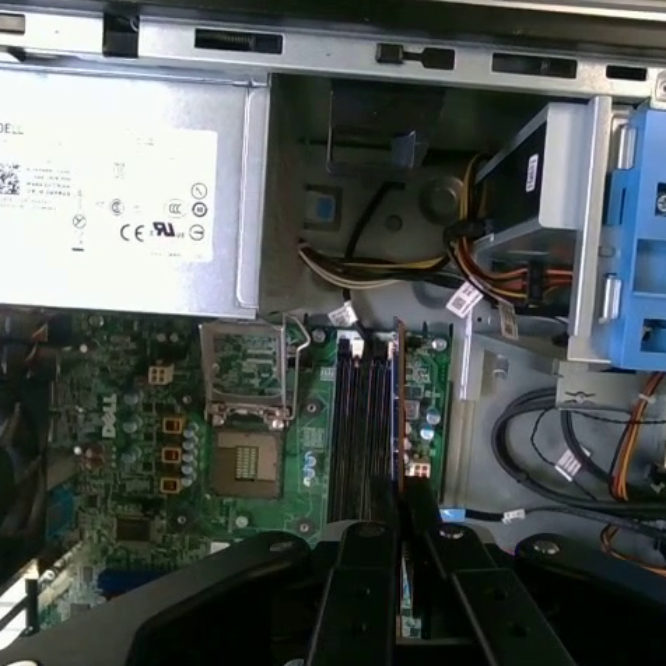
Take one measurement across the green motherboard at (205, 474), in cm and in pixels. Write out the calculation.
Real size: about 15.3 cm
Edges: (76, 469), (329, 479)
Size in the image = sqrt((329 - 76)^2 + (479 - 469)^2) = 253 px
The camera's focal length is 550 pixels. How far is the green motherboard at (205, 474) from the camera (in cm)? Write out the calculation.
Distance from the camera = focal length * real size / size in the image = 550 * 15.3 / 253 = 33.3 cm
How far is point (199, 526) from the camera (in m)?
0.34
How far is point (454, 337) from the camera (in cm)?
33.8
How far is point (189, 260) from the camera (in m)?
0.18
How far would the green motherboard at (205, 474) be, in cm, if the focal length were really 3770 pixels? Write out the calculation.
Distance from the camera = focal length * real size / size in the image = 3770 * 15.3 / 253 = 228.0 cm
